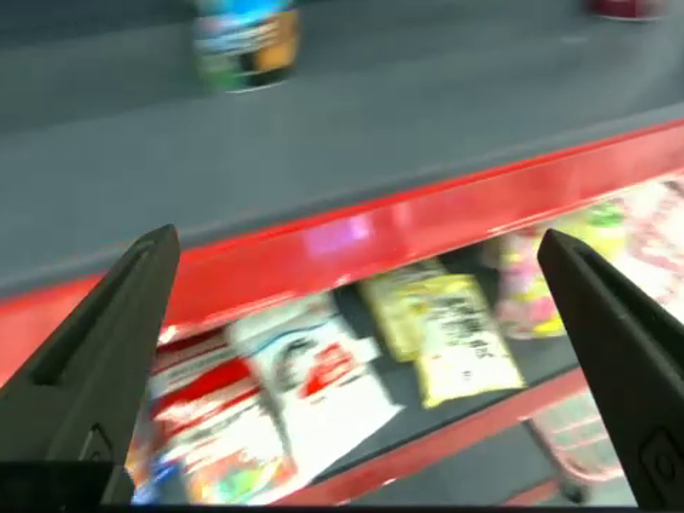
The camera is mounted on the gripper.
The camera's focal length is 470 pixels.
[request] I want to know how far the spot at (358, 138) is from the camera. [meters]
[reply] 0.282 meters.
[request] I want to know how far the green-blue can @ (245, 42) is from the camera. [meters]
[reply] 0.305 meters.
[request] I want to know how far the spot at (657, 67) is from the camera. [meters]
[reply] 0.356 meters.
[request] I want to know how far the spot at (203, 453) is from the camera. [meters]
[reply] 0.522 meters.
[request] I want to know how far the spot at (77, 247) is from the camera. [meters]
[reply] 0.216 meters.
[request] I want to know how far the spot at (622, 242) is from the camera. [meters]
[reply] 0.614 meters.
